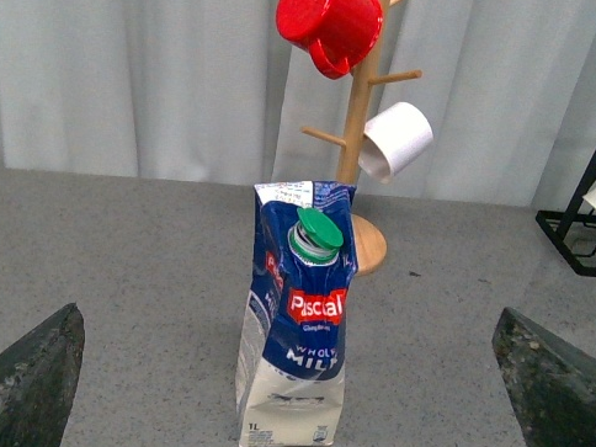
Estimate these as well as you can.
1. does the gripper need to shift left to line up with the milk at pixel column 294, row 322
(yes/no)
no
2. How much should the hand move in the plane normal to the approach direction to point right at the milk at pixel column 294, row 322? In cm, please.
right 2.2 cm, then down 12.0 cm
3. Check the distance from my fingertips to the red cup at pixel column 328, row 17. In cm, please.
~36.4 cm
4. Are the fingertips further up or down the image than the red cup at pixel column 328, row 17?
down
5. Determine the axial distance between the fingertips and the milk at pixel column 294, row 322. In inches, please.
~5.6 in
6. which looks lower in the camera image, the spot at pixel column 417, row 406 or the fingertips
the spot at pixel column 417, row 406
